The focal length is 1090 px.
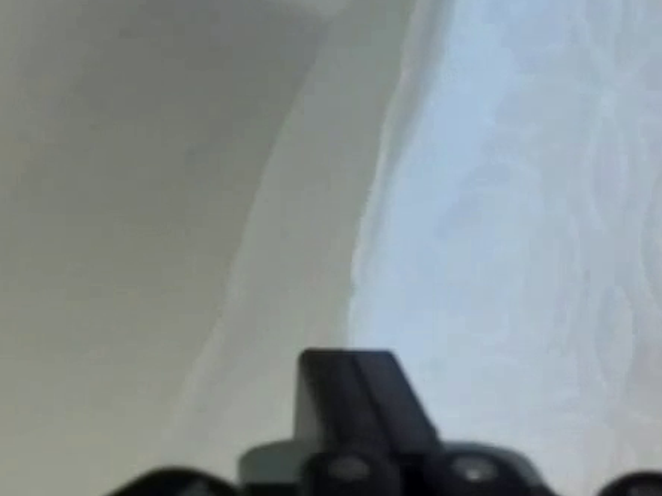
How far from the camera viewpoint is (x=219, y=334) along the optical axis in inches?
9.80

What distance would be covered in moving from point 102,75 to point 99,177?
2.3cm

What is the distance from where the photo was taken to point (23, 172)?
0.241 m

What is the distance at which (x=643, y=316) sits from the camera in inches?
9.90

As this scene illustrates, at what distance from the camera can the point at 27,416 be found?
0.798 ft

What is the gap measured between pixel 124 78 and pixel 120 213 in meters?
0.030

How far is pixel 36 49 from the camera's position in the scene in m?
0.240

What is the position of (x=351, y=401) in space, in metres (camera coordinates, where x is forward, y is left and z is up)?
(0.150, -0.002, -0.021)

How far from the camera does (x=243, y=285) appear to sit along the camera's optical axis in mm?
248

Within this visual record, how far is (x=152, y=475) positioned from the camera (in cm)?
11.9

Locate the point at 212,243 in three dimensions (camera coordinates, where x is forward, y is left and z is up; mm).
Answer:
(249, 27, 1)

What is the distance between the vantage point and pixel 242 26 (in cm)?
24.8

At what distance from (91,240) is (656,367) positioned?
12.7 cm

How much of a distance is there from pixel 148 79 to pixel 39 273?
50 mm

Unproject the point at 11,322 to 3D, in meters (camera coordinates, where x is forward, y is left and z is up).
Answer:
(0.241, 0.073, -0.017)

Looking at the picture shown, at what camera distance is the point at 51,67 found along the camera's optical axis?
24.1 cm
